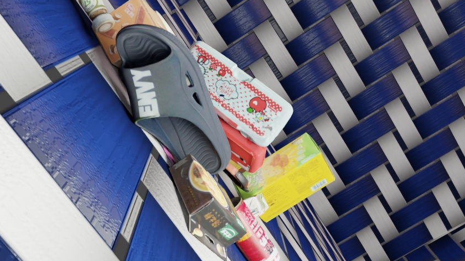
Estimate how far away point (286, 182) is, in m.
1.180
